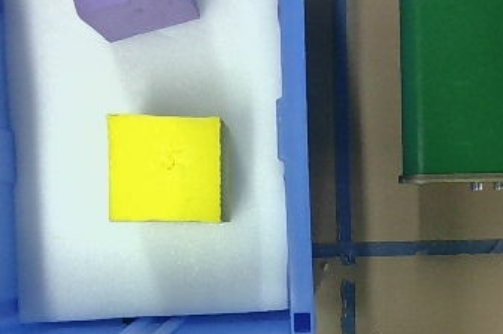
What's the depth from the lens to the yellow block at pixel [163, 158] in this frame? Approx. 38.9 centimeters.
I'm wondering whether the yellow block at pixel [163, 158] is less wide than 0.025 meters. No.
